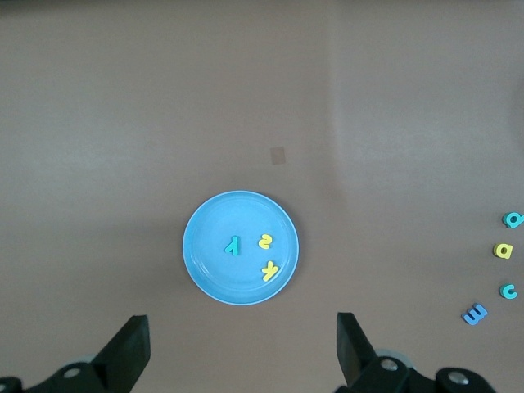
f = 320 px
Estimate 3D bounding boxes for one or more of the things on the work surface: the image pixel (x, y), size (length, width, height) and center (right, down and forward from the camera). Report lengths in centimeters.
1. blue plate: [240, 247], [19.4, 19.3, 1.6], [-3.7, 9.0, 55.3] cm

